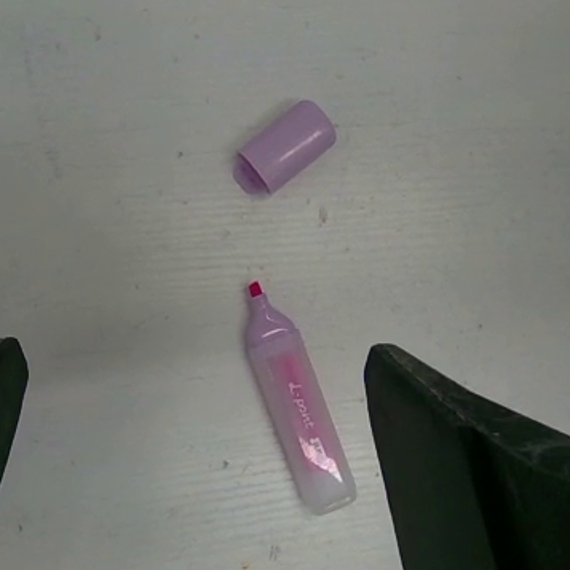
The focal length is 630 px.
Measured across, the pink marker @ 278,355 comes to 24mm.
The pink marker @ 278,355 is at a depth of 266mm.
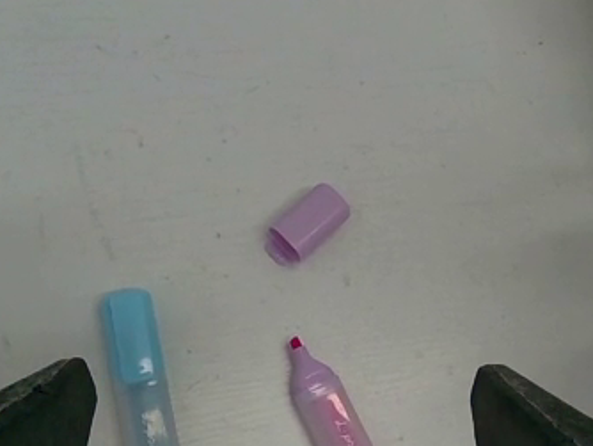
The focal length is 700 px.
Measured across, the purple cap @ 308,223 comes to 22mm.
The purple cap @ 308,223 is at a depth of 348mm.
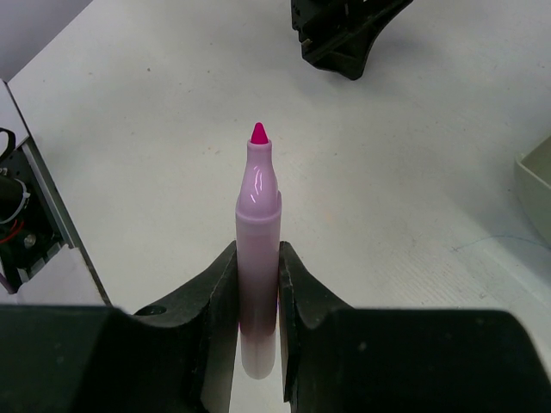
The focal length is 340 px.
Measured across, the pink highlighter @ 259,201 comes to 14mm.
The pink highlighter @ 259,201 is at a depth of 103mm.
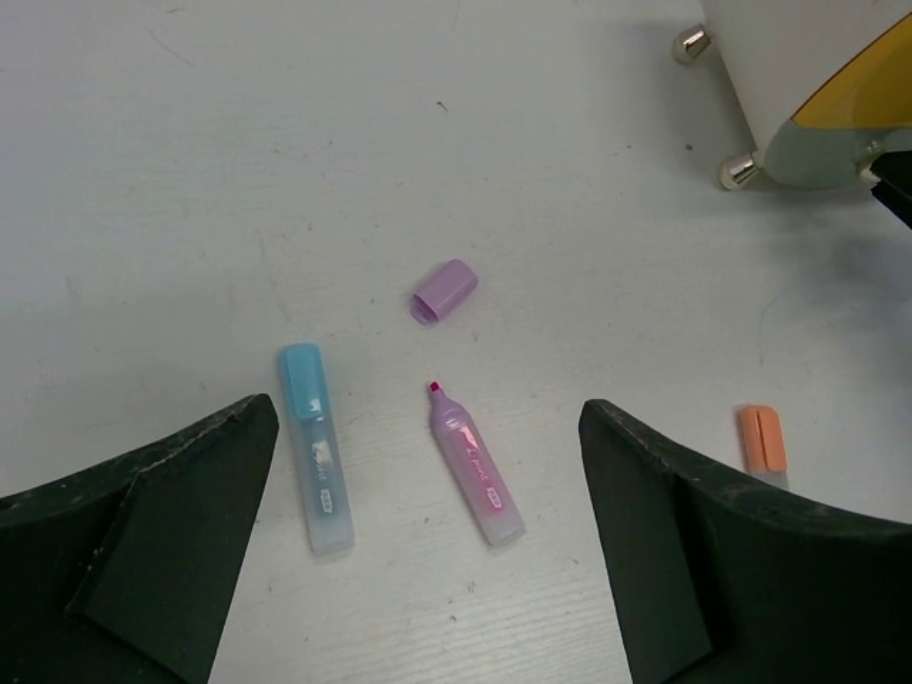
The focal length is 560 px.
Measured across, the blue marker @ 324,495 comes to 23mm.
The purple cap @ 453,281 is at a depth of 354mm.
